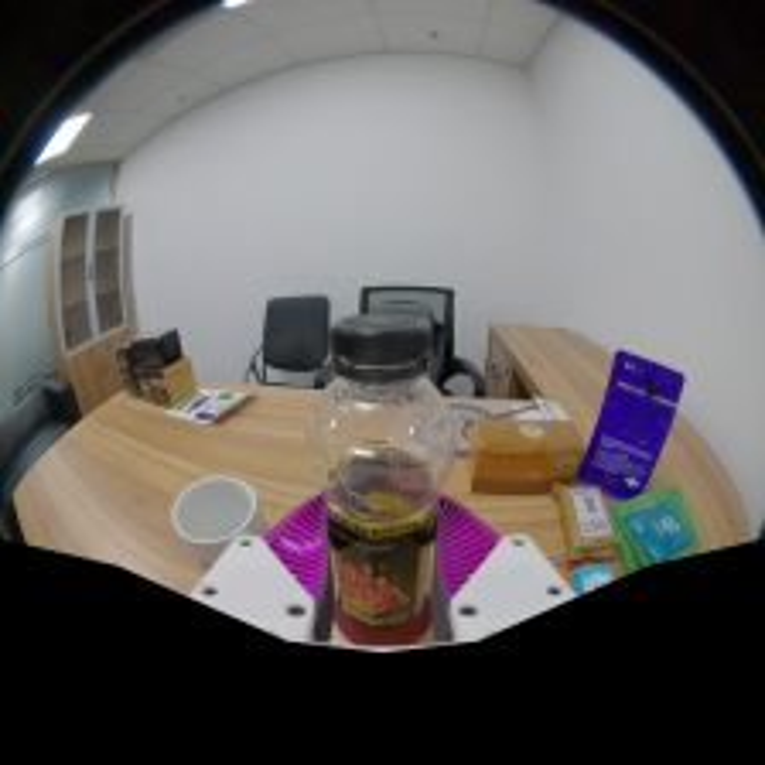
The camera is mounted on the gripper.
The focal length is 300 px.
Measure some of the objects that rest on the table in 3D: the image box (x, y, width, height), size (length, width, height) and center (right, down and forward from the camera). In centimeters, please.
1. brown snack packet: [553, 482, 65, 78]; [10.9, 7.7, 3.3]; [24.2, 17.0, 26.6] cm

